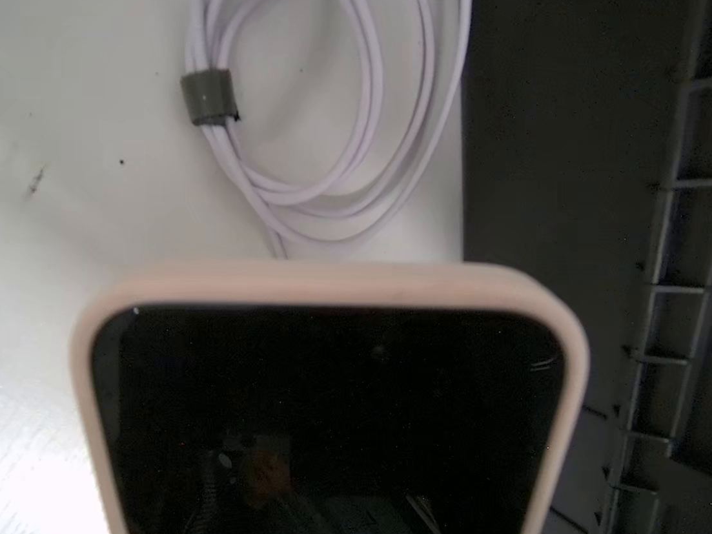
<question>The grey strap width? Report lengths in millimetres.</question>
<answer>Approximately 16mm.</answer>
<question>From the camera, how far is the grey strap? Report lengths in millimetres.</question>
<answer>It's about 139mm away.</answer>
